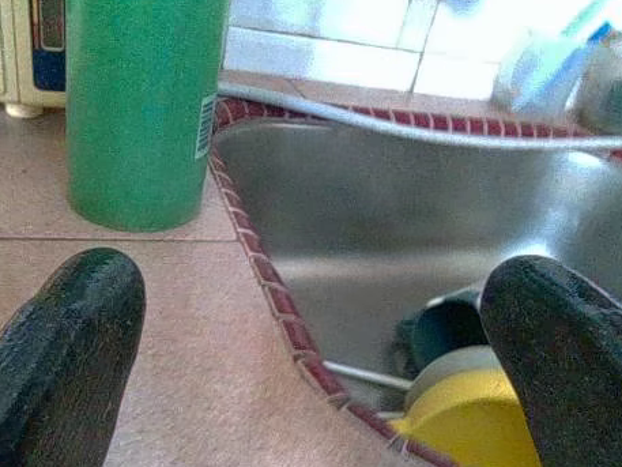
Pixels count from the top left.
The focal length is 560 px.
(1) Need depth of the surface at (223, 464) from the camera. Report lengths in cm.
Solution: 14.1
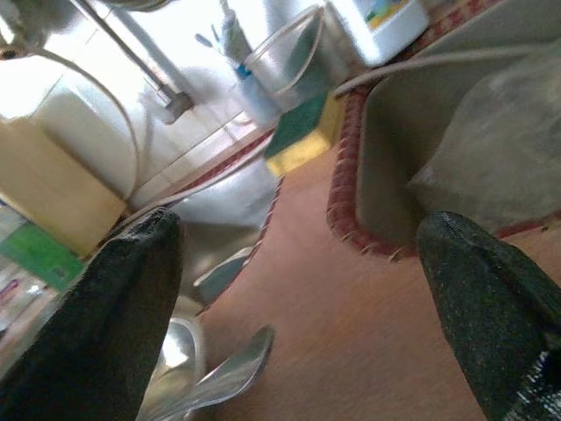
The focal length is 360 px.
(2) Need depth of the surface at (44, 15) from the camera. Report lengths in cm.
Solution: 53.7
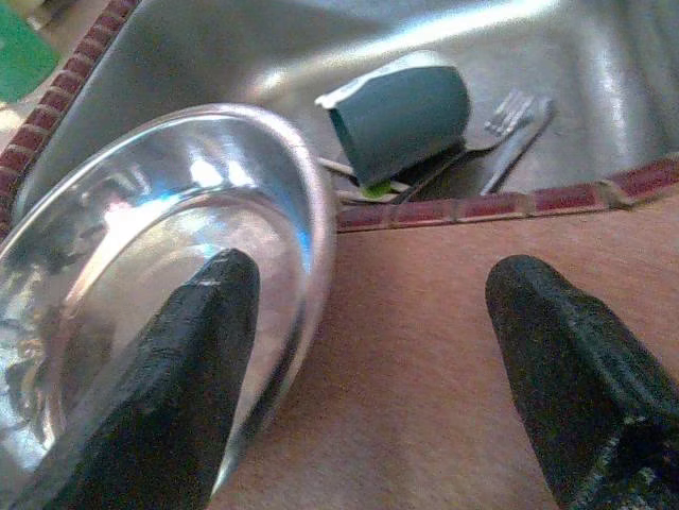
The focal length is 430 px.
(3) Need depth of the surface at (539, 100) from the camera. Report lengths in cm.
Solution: 32.4
